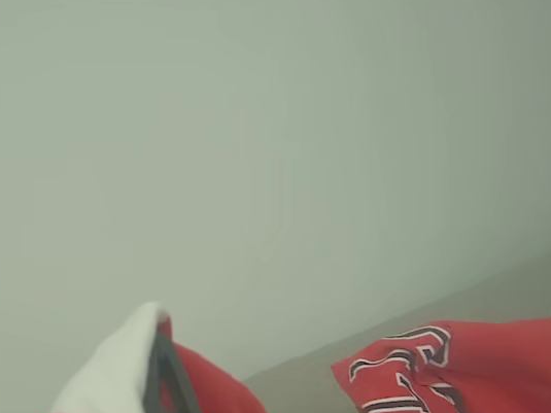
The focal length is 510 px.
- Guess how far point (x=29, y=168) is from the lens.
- Close to 61.7 centimetres.
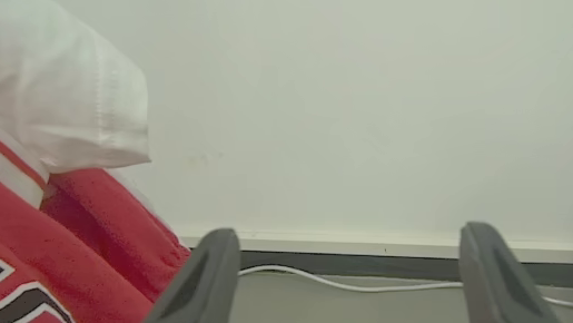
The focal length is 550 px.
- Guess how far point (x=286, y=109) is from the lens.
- Close to 71.4 centimetres.
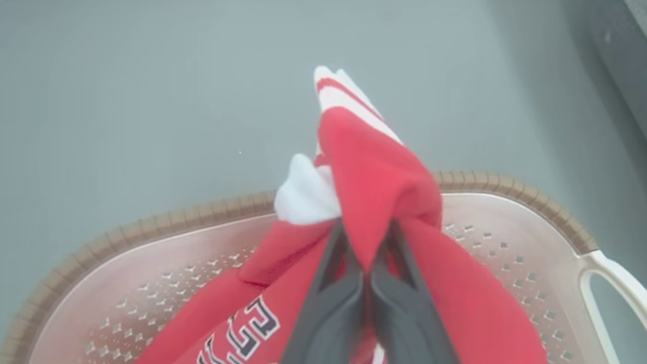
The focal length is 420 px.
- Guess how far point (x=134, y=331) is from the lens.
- Close to 27.1 centimetres.
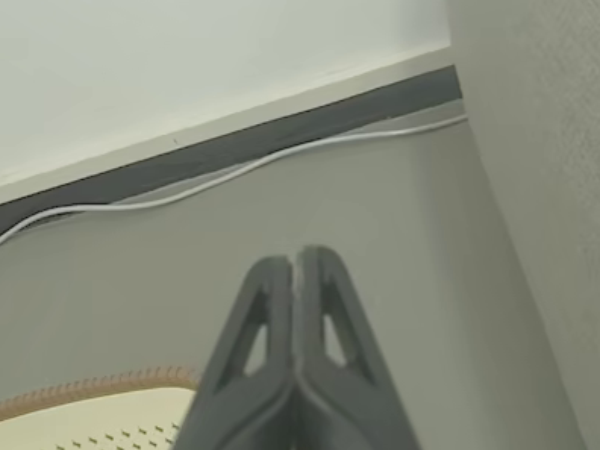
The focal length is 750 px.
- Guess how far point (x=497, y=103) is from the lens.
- Close to 40.1 centimetres.
